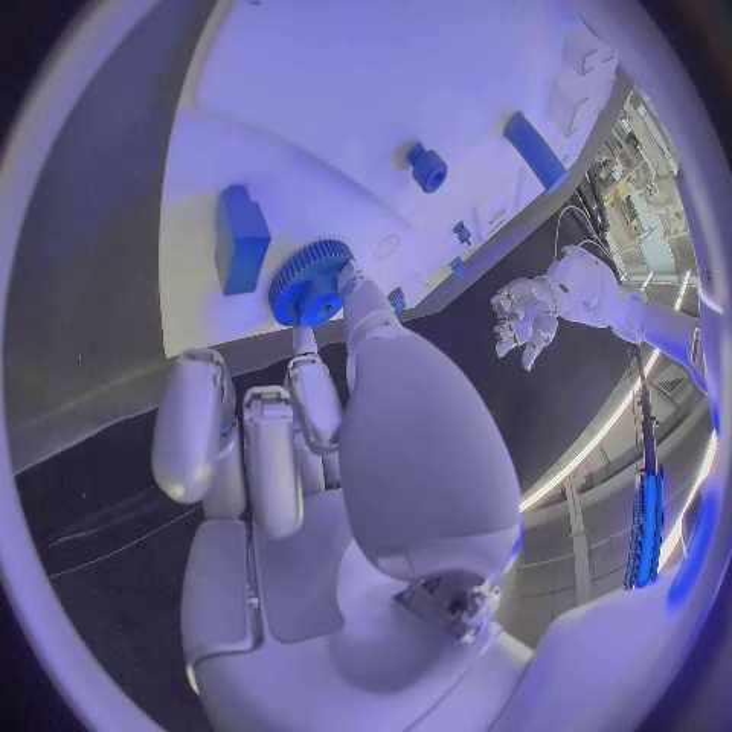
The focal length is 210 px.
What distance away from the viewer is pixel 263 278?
0.333ft

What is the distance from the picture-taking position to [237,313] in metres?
0.110

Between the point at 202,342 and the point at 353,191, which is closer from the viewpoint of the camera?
the point at 353,191

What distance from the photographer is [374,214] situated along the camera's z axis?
11.0cm

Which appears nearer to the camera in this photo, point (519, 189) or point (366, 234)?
point (366, 234)

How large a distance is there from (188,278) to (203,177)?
0.039 meters

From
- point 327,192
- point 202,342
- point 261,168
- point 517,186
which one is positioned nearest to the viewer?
point 261,168

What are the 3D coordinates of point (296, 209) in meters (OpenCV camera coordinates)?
(-0.027, -0.055, 0.078)

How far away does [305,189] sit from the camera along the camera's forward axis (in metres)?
0.072

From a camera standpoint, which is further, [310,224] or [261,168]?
[310,224]

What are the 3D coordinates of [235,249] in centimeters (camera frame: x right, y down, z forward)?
(-3.7, -2.8, 5.1)

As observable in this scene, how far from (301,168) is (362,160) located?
0.076 ft

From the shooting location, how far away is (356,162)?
0.061 metres

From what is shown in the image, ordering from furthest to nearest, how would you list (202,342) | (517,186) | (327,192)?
1. (517,186)
2. (202,342)
3. (327,192)

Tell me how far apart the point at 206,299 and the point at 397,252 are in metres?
0.146

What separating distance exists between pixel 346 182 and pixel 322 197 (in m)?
0.012

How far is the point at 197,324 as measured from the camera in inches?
3.65

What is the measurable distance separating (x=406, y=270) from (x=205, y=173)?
7.81 inches

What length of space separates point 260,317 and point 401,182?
0.110m

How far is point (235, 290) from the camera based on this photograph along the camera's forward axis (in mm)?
66

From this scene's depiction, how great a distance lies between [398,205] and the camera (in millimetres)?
93

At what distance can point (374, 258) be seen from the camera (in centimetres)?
15.4

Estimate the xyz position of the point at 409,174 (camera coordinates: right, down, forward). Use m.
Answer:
(0.023, -0.070, 0.077)
